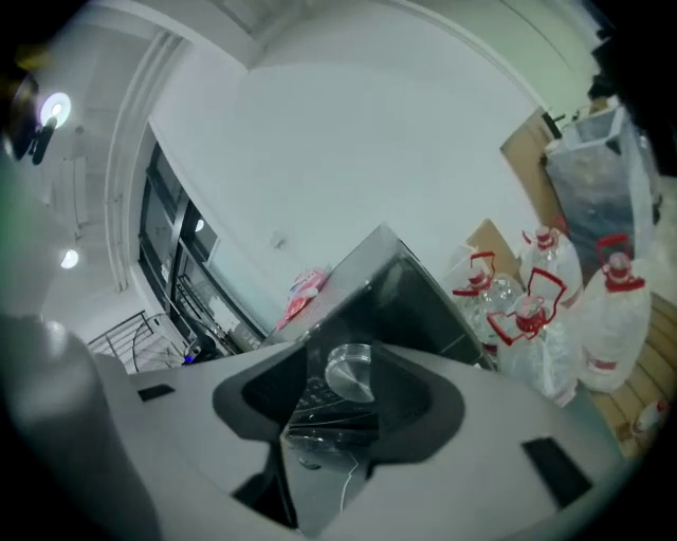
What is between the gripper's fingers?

A round silver knob or lid

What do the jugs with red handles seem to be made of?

Clear plastic

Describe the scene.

A wide fisheye view shows a gripper with dark fingers in front of a dark, boxy object in a white-walled room. Several clear jugs with red handles stand on the right, near some cardboard and a plastic-covered bin. On the left are dark-framed windows, a railing and bright lights.

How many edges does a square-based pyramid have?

Eight

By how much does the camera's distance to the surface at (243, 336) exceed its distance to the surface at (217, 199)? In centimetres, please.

80.4 centimeters

